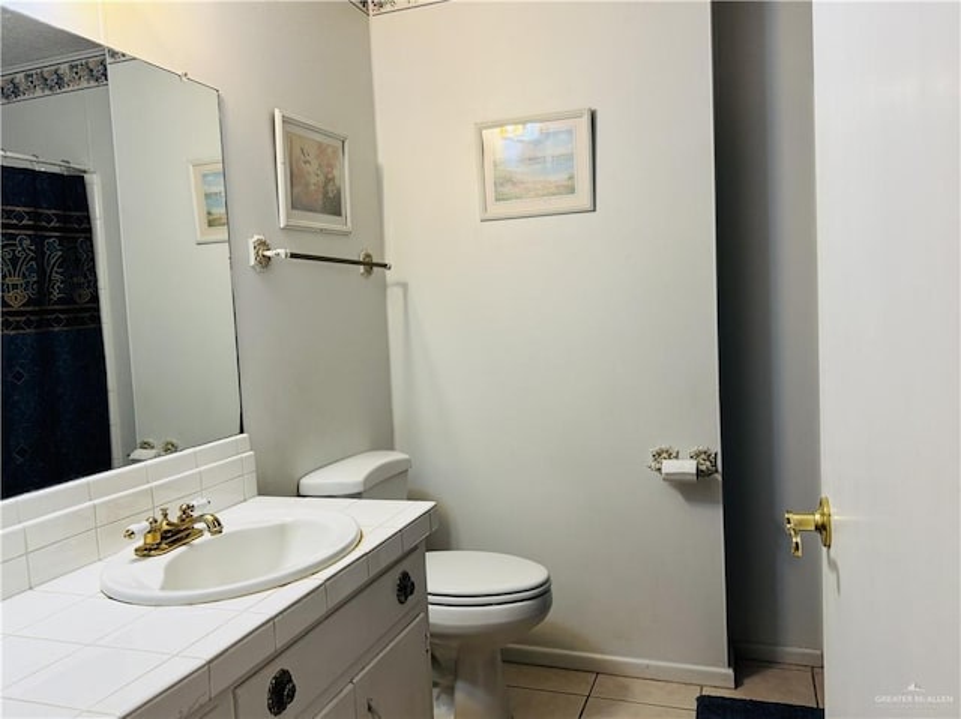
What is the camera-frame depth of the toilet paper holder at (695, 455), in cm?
222.9
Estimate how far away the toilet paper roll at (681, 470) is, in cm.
219.5
